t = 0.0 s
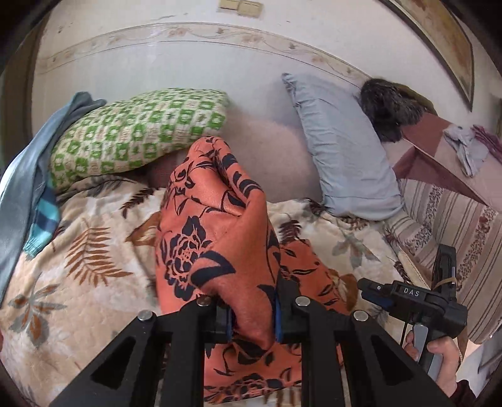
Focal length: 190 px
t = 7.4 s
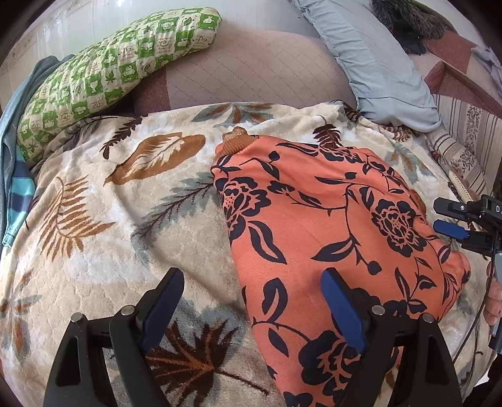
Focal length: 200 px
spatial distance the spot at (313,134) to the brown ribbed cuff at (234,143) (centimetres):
19
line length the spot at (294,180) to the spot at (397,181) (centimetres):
14
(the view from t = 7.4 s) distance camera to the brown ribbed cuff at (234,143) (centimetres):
21
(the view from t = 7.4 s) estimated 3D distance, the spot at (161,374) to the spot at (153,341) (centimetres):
9
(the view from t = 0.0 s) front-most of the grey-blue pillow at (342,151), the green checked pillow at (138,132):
green checked pillow
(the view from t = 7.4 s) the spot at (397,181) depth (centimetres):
19
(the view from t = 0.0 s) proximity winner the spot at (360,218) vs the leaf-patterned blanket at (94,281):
leaf-patterned blanket at (94,281)
